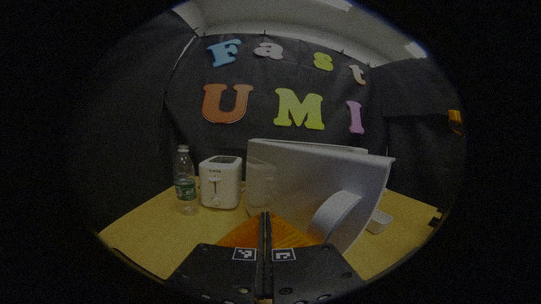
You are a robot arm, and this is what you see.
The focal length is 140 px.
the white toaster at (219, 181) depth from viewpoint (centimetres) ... 35.0
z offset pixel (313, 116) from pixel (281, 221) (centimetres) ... 69.6
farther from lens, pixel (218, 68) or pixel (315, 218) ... pixel (218, 68)
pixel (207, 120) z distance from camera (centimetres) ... 69.3
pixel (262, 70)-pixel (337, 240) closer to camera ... pixel (337, 240)
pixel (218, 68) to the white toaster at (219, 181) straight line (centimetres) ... 82.3
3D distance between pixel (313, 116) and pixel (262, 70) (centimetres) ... 49.6
